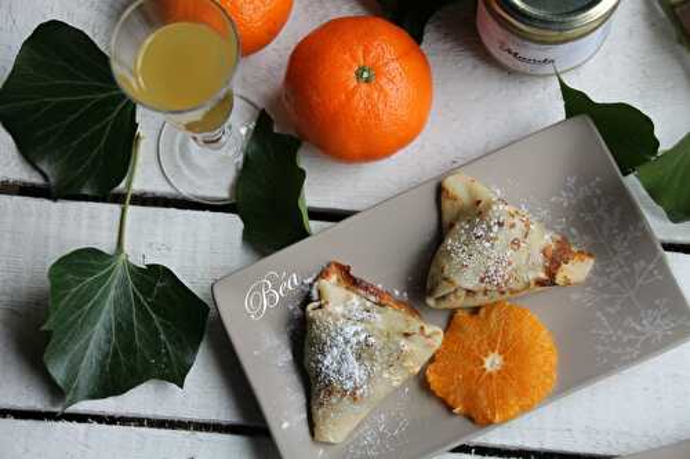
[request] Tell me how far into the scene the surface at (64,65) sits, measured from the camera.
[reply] Depth: 62.9 cm.
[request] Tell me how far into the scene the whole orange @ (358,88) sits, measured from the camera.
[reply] Depth: 59.0 cm.
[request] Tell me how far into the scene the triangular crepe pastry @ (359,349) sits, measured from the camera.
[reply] Depth: 60.9 cm.
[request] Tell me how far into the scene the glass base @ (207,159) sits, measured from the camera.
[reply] Depth: 64.7 cm.
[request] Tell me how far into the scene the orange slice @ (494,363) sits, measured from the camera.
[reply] Depth: 61.0 cm.
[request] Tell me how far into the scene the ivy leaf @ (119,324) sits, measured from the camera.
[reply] Depth: 62.1 cm.
